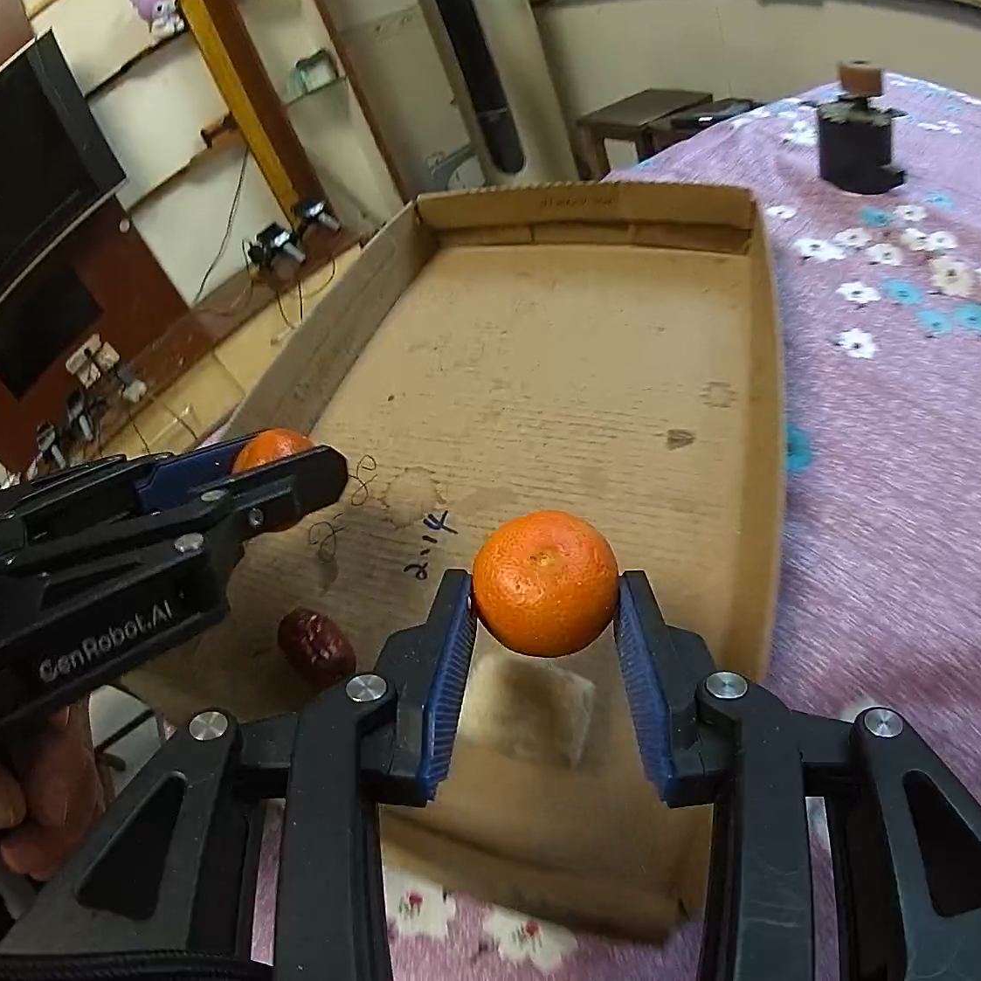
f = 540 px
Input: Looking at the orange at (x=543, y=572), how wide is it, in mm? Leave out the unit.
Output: 30
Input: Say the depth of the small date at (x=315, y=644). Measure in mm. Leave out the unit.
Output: 152
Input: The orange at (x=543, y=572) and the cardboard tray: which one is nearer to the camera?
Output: orange
